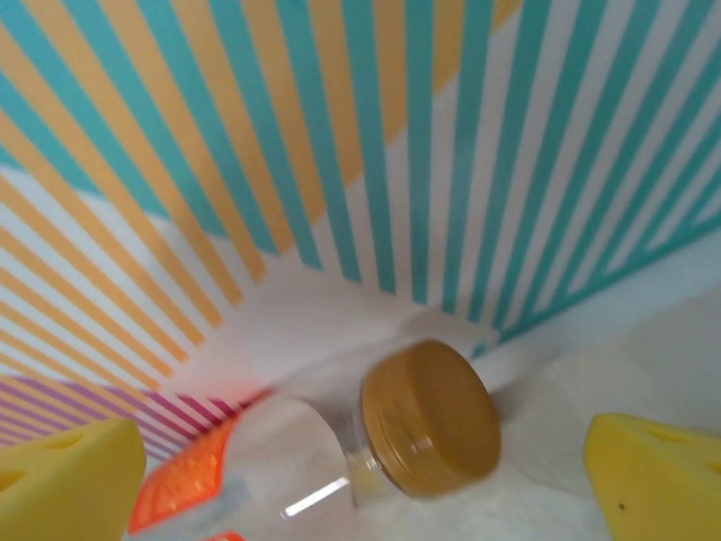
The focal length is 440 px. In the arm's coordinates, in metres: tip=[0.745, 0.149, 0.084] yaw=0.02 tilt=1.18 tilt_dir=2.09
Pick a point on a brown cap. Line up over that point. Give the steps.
Brown cap: pixel (429, 418)
Where the gripper would land: (434, 446)
Error right in the picture ≈ 0.001 m
Error up in the picture ≈ 0.006 m
Picture right, in the arm's axes = (cos(yaw), sin(yaw)) = (cos(0.02), sin(0.02)) = (1.000, 0.020)
Picture up, in the arm's axes = (-sin(yaw), cos(yaw)) = (-0.020, 1.000)
Move = error right × picture right + error up × picture up = 0.001 × (1.000, 0.020) + 0.006 × (-0.020, 1.000) = (0.001, 0.006) m
New position = tip + move = (0.745, 0.149) + (0.001, 0.006) = (0.746, 0.155) m
Distance to move = √(0.001² + 0.006²) = 0.006 m
Lined up before the move (within 0.02 m)? 0.006 < 0.02, so yes
